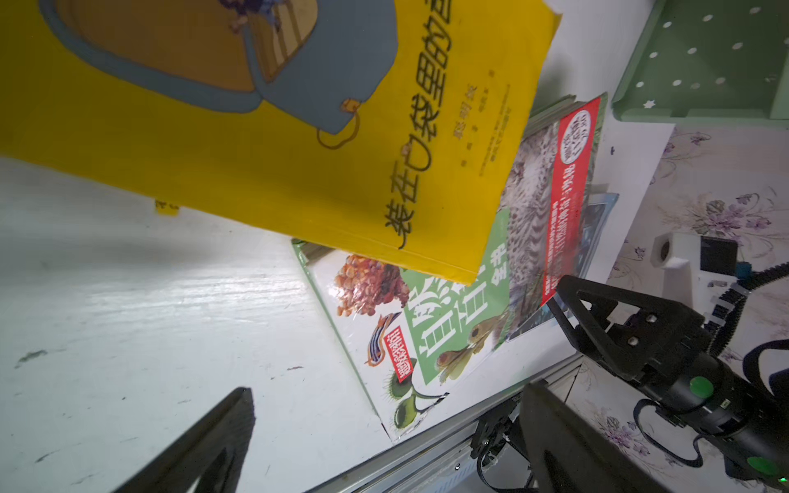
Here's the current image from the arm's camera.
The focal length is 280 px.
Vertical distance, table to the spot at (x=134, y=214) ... 0 centimetres
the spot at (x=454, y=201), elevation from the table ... 5 centimetres
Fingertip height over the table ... 9 centimetres
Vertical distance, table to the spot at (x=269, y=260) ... 0 centimetres
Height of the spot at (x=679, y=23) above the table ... 3 centimetres
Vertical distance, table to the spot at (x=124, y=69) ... 2 centimetres
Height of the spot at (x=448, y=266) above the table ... 5 centimetres
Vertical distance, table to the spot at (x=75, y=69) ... 2 centimetres
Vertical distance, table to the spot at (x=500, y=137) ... 5 centimetres
